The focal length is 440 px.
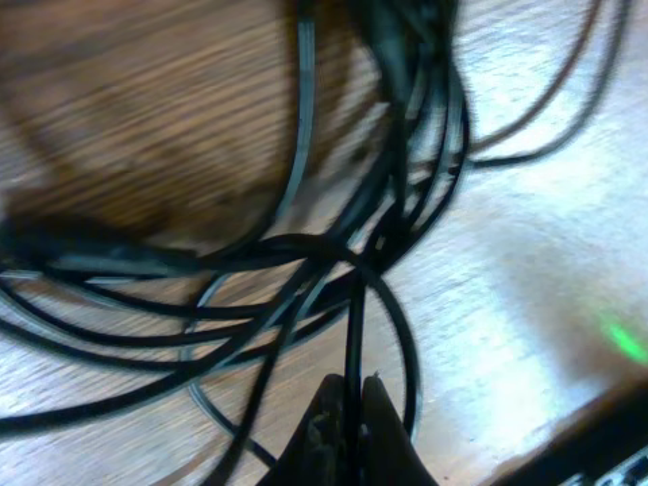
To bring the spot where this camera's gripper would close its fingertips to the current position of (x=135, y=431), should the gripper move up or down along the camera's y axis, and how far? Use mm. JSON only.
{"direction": "down", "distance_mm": 26}

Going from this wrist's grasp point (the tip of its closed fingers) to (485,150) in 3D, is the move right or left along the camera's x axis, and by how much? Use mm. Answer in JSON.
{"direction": "right", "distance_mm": 42}

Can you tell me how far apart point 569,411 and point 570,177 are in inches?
7.26

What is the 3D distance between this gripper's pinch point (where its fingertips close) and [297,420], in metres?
0.083

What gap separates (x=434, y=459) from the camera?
23.0 cm

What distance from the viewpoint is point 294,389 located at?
0.521 ft

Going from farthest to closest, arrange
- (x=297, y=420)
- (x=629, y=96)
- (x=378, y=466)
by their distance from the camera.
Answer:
(x=297, y=420) > (x=629, y=96) > (x=378, y=466)

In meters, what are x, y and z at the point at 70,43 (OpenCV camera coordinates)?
(-0.046, -0.037, 0.084)

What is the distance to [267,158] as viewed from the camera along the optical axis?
10.9cm

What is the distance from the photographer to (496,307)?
0.175 m

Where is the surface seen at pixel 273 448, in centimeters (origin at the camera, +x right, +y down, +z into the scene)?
(-1.9, 8.0, 17.2)

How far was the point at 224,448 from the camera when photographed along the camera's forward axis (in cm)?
16.3

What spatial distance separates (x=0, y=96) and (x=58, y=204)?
2.3 centimetres

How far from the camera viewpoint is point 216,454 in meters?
0.164

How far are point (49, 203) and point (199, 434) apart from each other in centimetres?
9.4

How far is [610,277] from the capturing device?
194 mm

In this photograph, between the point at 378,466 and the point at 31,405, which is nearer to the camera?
the point at 378,466

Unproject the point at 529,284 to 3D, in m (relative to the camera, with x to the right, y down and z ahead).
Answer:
(0.085, 0.017, 0.174)

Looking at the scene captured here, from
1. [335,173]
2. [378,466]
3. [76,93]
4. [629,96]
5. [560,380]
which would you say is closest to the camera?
[378,466]

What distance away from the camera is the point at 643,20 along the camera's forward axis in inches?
4.83

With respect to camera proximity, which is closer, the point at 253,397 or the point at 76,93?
the point at 76,93

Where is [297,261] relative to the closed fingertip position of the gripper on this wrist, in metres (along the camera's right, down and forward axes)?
(-0.015, -0.029, 0.032)

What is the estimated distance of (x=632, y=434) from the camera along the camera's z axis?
285 mm

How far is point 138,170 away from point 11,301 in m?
0.042

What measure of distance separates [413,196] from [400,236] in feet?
0.043

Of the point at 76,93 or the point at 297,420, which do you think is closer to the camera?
the point at 76,93

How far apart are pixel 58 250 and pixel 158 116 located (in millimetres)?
37
